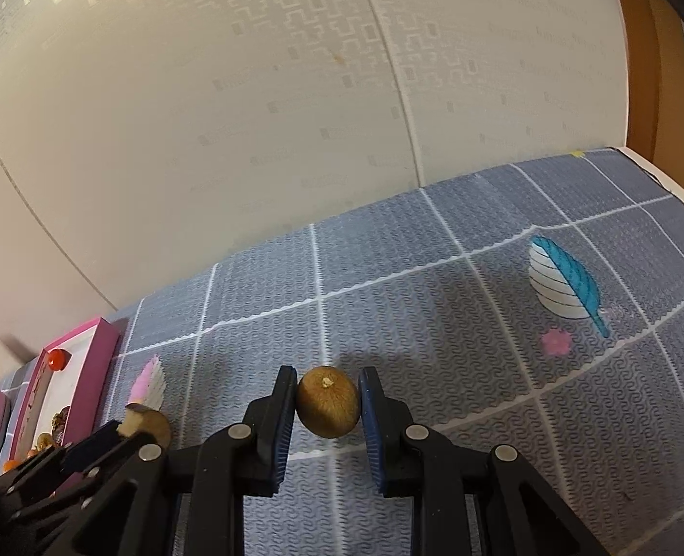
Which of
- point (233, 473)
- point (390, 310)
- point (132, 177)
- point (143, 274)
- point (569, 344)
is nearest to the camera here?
point (233, 473)

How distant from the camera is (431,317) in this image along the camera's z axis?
16.6 cm

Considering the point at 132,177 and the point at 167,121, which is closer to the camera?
the point at 167,121

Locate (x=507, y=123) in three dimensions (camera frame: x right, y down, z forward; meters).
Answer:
(0.164, -0.154, 0.232)

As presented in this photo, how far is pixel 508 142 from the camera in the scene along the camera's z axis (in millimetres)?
246

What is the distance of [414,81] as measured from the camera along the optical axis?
20.3 cm

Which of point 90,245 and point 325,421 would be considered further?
point 90,245

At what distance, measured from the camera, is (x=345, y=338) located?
0.568 feet

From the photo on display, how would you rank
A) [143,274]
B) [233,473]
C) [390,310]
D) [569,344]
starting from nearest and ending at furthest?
[233,473], [569,344], [390,310], [143,274]

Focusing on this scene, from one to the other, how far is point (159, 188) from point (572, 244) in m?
0.338

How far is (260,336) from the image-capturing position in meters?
0.193

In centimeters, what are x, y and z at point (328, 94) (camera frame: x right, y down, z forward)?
(-0.8, -14.5, 20.3)

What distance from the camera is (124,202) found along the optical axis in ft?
0.725

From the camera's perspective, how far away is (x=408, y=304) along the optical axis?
0.177m

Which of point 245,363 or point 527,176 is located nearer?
point 245,363

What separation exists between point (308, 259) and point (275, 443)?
0.175 metres

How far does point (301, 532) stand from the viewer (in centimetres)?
10.0

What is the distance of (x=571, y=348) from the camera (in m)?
0.122

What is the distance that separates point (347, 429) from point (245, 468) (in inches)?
1.91

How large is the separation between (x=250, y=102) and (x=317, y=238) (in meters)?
0.127

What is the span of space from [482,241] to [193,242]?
256 millimetres

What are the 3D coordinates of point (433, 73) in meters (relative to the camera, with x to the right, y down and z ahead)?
(0.079, -0.172, 0.199)

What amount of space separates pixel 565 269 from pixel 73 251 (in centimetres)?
45.3
